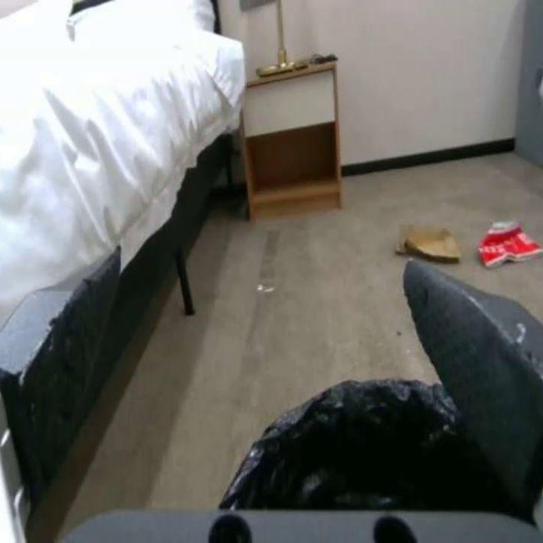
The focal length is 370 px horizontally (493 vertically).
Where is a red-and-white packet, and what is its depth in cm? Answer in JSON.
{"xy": [507, 243], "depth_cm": 103.2}
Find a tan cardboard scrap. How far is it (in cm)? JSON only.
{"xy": [430, 243], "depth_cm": 109.2}
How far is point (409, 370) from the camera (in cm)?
77.6
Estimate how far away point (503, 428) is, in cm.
8.4
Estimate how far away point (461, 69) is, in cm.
166.9
